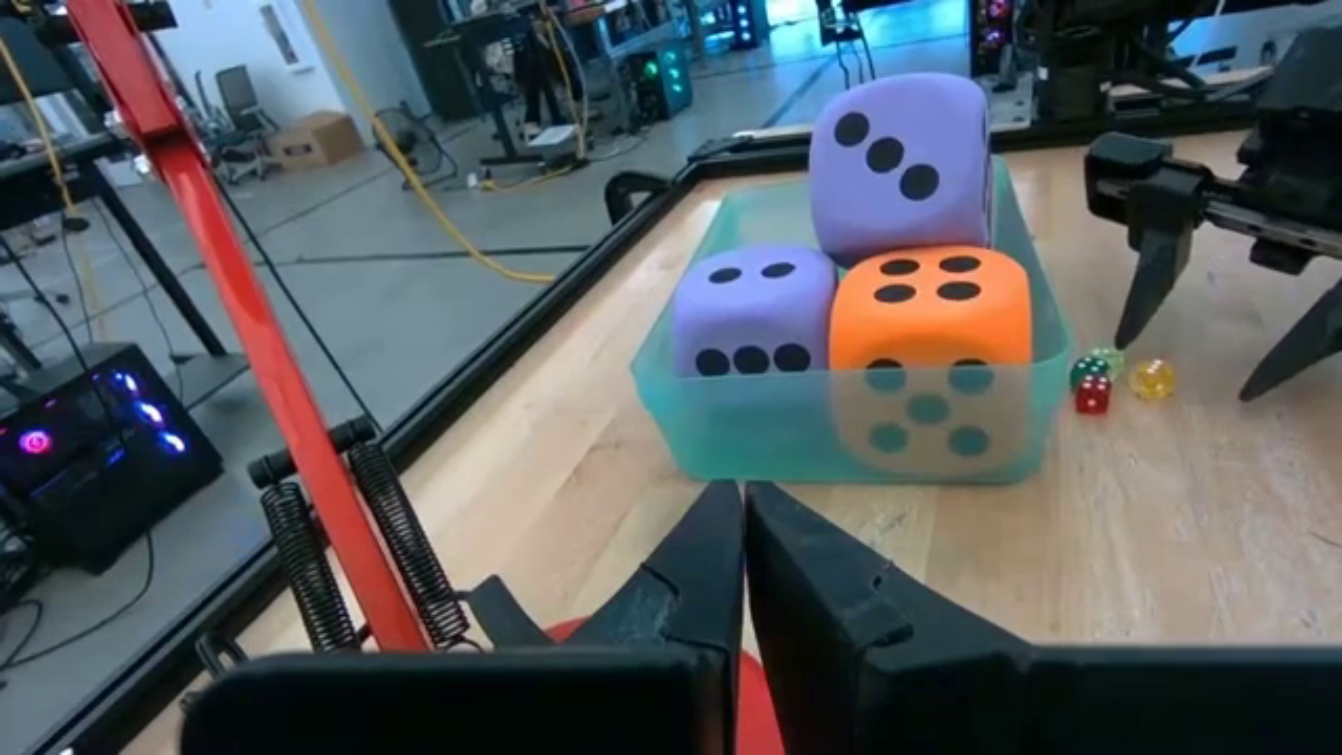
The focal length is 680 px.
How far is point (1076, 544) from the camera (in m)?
0.26
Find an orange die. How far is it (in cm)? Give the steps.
Position in the image: (934, 315)
Edge pixels: (831, 310), (1030, 303)
Size in the image = sqrt((1030 - 831)**2 + (310 - 303)**2) = 199 px
Actual size ~ 7.8 cm
Depth = focal length * actual size / size in the image = 680 * 7.8 / 199 = 26.7 cm
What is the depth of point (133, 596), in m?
1.72
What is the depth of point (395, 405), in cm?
222.1
